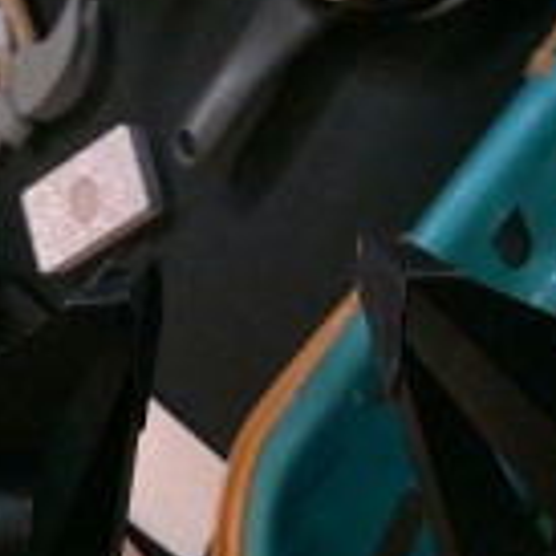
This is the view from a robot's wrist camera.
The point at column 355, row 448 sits 24.1 centimeters from the camera.
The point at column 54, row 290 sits 35.5 centimeters from the camera.
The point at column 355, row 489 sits 24.7 centimeters from the camera.
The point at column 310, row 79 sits 31.0 centimeters from the camera.
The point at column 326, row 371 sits 17.9 centimeters from the camera.
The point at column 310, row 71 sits 30.9 centimeters from the camera.
